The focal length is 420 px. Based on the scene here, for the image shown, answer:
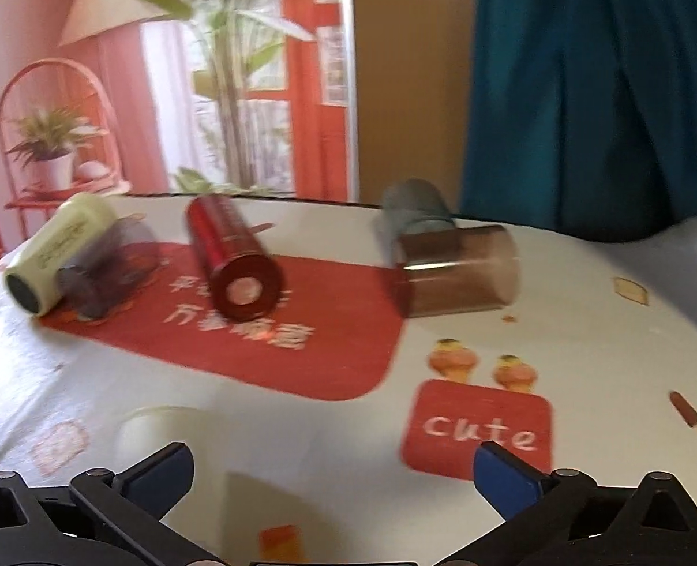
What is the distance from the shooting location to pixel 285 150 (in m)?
0.748

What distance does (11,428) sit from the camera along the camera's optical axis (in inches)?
9.32

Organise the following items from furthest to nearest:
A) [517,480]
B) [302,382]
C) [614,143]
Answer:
1. [614,143]
2. [302,382]
3. [517,480]

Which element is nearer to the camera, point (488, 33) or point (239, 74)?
point (488, 33)

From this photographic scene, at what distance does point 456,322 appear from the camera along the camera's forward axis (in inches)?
12.98

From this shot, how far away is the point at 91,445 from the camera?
231mm

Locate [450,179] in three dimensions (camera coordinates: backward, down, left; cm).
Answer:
(-56.1, -14.2, -13.7)

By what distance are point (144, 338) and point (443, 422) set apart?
243 millimetres

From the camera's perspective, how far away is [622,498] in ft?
0.237

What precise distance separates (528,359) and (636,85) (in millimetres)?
277

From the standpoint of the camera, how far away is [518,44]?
14.25 inches

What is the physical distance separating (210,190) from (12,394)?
24.10 inches

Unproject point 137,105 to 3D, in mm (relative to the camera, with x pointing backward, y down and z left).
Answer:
(-730, -366, 408)

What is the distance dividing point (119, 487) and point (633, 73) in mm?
449

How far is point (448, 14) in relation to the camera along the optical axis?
0.448m

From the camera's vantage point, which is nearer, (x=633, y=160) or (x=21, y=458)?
(x=21, y=458)

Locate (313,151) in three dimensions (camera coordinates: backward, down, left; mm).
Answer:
(-743, -236, 61)

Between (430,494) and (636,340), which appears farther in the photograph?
(636,340)

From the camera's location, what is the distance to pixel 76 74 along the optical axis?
68.9 cm

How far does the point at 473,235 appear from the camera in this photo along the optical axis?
0.325 metres

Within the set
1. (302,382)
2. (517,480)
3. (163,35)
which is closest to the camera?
(517,480)

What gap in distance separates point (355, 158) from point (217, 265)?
482 millimetres

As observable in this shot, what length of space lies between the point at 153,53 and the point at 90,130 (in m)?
0.232
